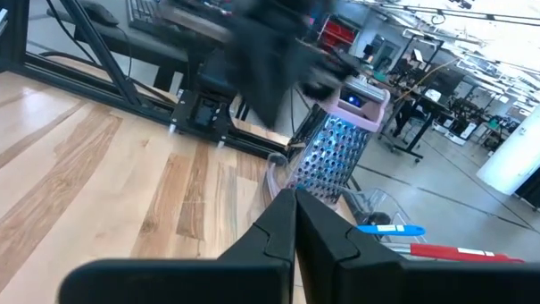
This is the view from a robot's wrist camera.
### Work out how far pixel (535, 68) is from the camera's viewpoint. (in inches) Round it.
181 inches, roughly.

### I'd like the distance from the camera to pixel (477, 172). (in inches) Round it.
It's about 202 inches away.

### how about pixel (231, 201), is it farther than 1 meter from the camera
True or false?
false

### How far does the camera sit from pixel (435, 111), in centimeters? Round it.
Roughly 483 centimeters from the viewpoint.

